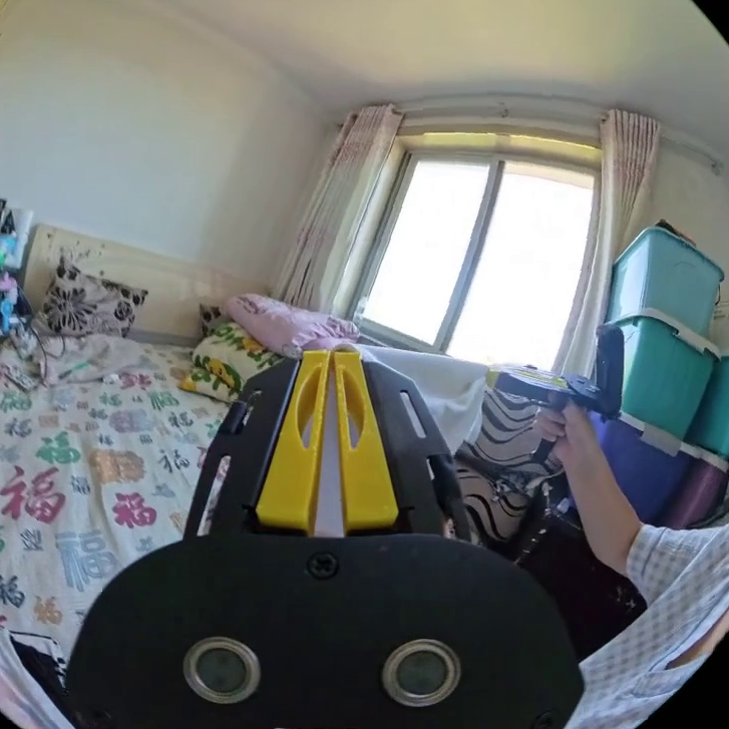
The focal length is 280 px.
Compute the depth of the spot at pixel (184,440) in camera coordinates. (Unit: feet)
3.4ft
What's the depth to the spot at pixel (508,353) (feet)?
5.9ft
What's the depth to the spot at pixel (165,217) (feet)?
5.4ft
